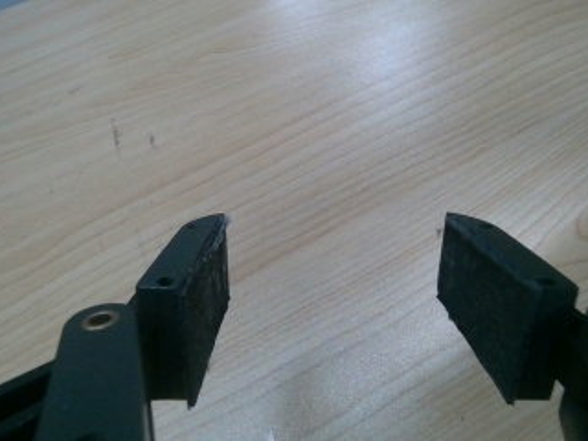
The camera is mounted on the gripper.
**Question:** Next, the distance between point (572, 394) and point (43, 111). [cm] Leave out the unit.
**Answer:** 32.7

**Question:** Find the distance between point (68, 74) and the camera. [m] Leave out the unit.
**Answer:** 0.302

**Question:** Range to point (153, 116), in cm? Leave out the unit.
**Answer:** 25.3

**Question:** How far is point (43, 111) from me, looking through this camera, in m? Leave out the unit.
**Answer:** 0.279

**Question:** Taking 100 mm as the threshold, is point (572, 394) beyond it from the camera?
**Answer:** No

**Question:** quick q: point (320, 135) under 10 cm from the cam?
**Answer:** No

